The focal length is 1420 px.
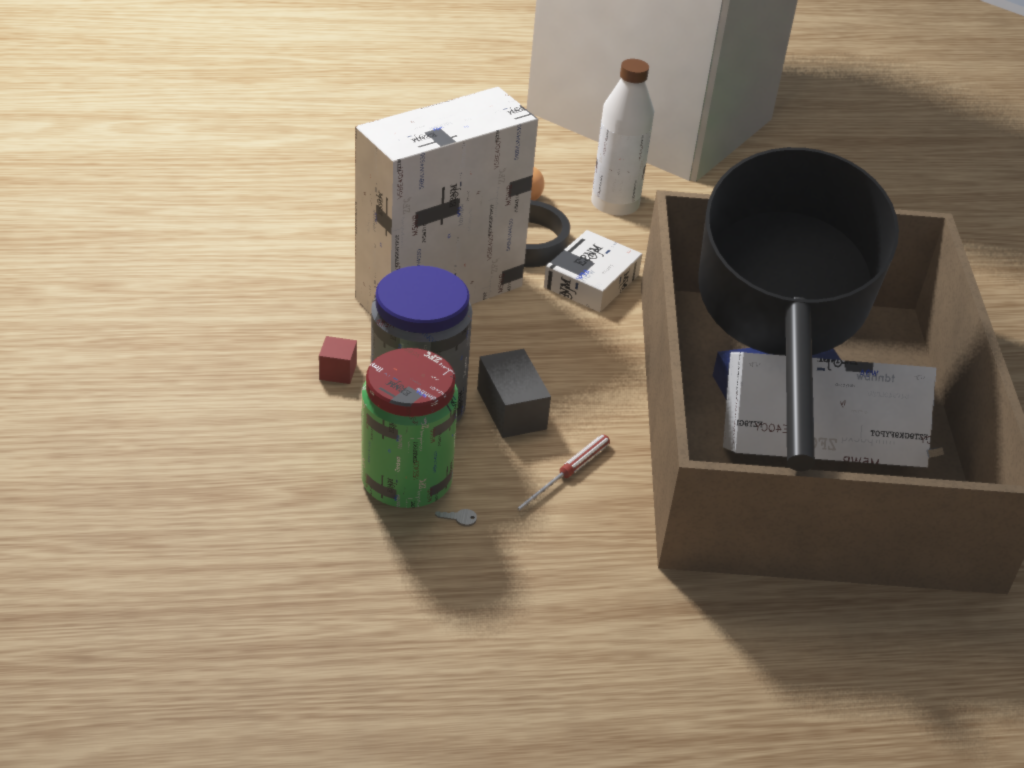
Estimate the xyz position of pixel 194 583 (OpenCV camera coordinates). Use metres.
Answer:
(-0.258, 0.162, 1.155)

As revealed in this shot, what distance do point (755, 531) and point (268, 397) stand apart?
47.0 cm

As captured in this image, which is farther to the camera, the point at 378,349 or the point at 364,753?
the point at 378,349

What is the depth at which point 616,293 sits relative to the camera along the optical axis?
1.49 m

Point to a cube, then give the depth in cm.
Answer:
(337, 359), 133.6 cm

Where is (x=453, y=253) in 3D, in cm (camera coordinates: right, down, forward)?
(-5.8, -12.9, 140.0)

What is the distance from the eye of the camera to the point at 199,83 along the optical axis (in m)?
1.76

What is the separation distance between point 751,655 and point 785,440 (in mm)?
211

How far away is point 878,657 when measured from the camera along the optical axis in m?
1.15

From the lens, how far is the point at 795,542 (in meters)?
1.18

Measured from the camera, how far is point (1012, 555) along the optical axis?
46.49 inches

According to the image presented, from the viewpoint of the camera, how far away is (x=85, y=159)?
5.285 feet

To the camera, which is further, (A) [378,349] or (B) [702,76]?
(B) [702,76]

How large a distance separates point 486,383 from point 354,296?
208 millimetres

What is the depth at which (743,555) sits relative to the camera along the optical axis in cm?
119.1

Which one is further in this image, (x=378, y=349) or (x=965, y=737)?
(x=378, y=349)

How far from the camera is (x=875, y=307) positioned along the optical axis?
1504 mm

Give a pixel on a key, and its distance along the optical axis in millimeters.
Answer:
(459, 517), 1229 millimeters

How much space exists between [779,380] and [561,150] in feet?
1.81
